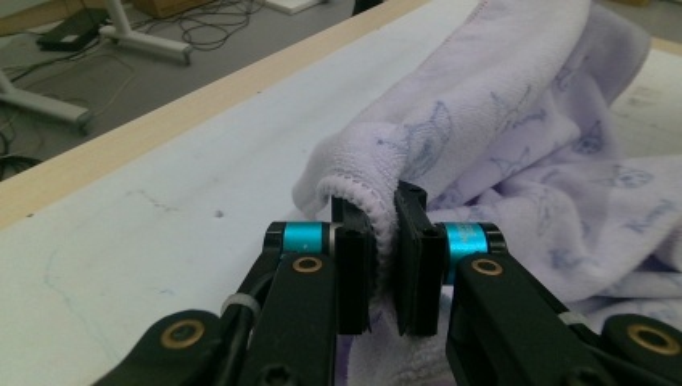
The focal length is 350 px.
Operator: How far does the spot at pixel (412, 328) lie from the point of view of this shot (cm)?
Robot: 8 cm
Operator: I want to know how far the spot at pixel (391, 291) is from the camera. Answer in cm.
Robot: 9 cm
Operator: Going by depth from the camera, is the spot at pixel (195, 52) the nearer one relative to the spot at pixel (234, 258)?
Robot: No
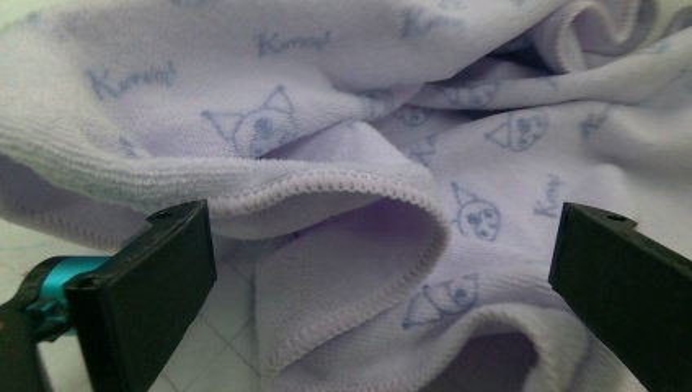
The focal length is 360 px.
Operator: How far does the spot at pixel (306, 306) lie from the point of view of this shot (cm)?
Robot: 12 cm
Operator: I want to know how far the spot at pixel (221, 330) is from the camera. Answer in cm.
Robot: 12 cm
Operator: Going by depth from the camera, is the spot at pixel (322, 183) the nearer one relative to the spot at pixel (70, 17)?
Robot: Yes
